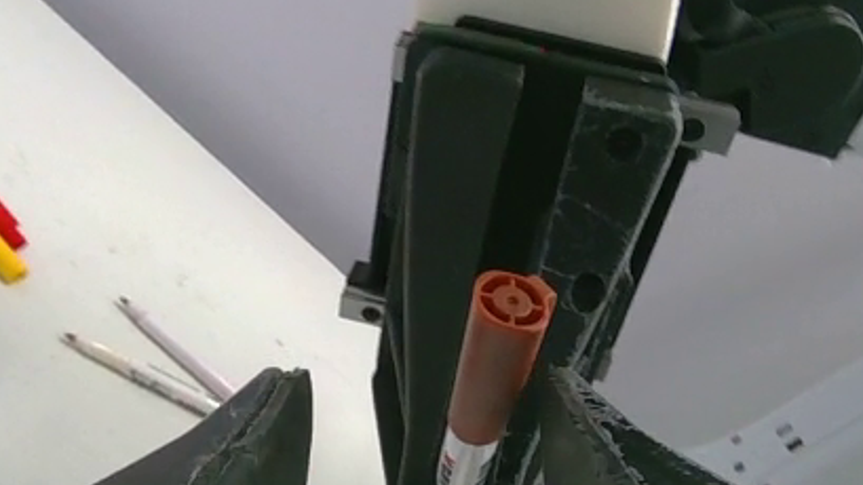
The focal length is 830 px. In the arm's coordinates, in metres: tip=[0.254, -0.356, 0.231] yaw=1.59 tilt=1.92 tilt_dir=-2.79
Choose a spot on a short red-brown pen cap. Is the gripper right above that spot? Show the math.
Short red-brown pen cap: pixel (513, 306)
Spot straight below the gripper: (423, 384)
Gap right in the image ≈ -0.002 m
Gap up in the image ≈ -0.008 m (measured in the arm's xy plane; from this camera angle, the point appears above the landing spot)
Image right, in the arm's axes = (cos(yaw), sin(yaw)) = (cos(1.59), sin(1.59)) = (-0.019, 1.000)
Image up, in the arm's axes = (-sin(yaw), cos(yaw)) = (-1.000, -0.019)
Move = gap right × image right + gap up × image up = -0.002 × (-0.019, 1.000) + (-0.008) × (-1.000, -0.019) = (0.008, -0.002) m
New position = tip + move = (0.254, -0.356) + (0.008, -0.002) = (0.262, -0.358) m
Distance to move = √(0.008² + (-0.002)²) = 0.008 m
Lined up (within 0.02 m)? 0.008 < 0.02, so yes
